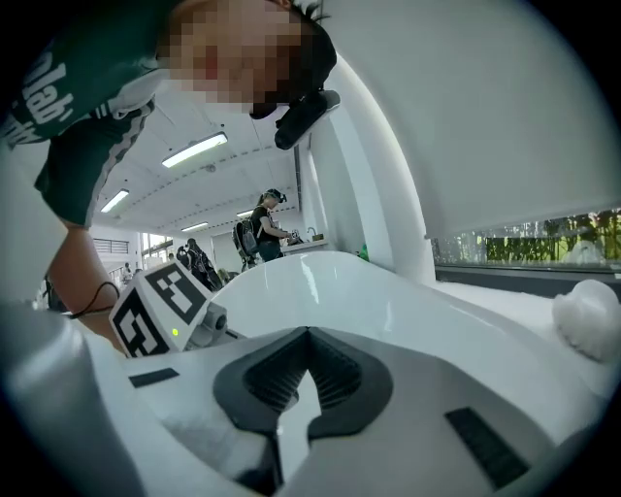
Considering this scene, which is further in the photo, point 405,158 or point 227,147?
point 227,147

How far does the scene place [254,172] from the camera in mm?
2911

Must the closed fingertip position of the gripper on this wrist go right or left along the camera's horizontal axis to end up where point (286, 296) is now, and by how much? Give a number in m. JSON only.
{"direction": "left", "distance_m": 0.144}

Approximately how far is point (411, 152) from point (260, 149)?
2.758 m

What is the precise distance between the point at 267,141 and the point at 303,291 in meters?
2.631

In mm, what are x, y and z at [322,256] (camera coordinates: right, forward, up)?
(71, 948, -48)

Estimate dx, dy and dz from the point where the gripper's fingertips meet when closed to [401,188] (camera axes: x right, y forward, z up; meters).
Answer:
(0.346, 0.375, 0.283)

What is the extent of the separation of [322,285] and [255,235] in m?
1.034

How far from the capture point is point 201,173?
7.538 ft

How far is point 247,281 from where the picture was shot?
752 mm

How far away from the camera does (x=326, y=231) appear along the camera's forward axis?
216.9 cm

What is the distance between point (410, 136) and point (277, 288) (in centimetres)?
97.9

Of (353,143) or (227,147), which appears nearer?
(353,143)

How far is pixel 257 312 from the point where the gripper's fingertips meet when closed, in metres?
0.705

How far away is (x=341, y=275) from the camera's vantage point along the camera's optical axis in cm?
77.5

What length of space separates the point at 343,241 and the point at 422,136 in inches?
48.06

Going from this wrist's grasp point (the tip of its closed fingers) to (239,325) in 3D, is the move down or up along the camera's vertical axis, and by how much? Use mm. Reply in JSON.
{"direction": "down", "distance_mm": 260}

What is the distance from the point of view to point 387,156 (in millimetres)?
468

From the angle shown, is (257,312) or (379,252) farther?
(257,312)

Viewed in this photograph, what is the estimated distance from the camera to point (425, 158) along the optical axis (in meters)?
0.372

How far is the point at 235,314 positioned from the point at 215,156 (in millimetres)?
2903

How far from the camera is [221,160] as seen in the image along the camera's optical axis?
227.6 cm

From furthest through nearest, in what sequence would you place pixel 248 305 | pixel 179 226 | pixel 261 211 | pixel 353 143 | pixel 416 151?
pixel 179 226 > pixel 261 211 > pixel 248 305 > pixel 353 143 > pixel 416 151

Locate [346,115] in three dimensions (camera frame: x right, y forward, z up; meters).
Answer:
(0.153, 0.497, 0.580)

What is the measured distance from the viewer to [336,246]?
1886 millimetres

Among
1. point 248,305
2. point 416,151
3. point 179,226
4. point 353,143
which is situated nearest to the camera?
point 416,151

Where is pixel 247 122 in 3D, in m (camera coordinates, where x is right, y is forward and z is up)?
(-0.954, 1.683, 1.896)
